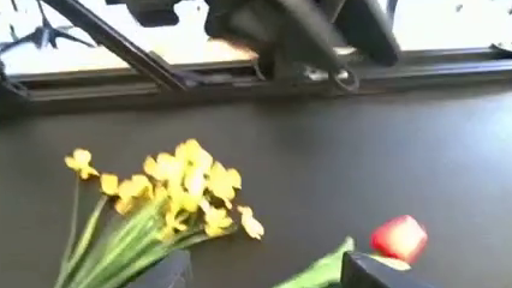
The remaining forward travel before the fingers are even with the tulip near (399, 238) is 17 cm.
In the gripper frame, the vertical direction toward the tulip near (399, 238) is down.
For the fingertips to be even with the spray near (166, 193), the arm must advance 22 cm.
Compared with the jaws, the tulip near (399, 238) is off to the right.
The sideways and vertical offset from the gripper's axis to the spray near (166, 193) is 7 cm left and 6 cm down.
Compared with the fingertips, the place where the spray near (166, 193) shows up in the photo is higher.
